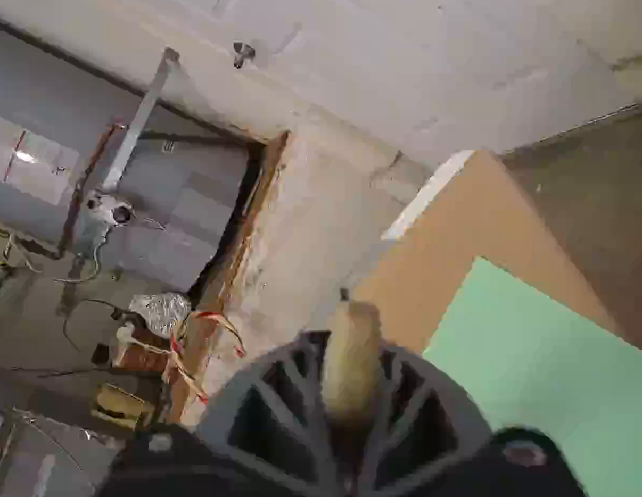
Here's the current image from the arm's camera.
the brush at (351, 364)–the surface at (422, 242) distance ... 33.6 cm
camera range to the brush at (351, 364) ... 9.5 cm
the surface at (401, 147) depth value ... 175.6 cm
